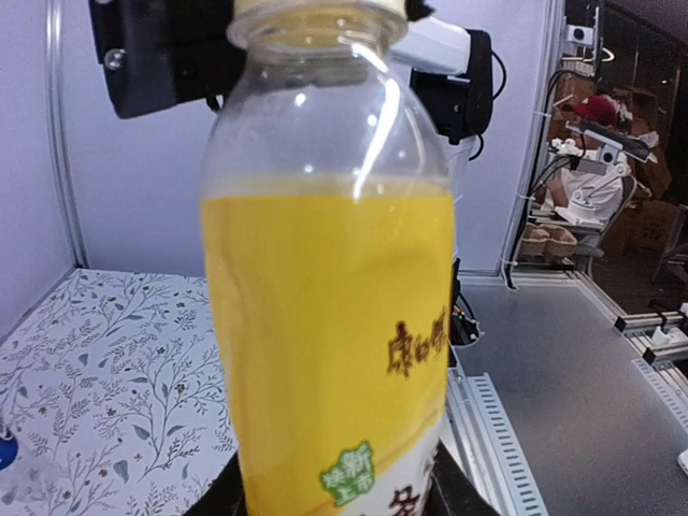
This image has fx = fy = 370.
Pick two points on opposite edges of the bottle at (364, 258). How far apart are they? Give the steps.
Actual size ≈ 3.5 cm
Endpoints: (206, 258), (452, 258)
Size in pixels = 452 - 206 = 246 px
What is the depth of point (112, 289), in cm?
64.8
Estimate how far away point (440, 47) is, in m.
0.318
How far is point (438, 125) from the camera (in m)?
0.410
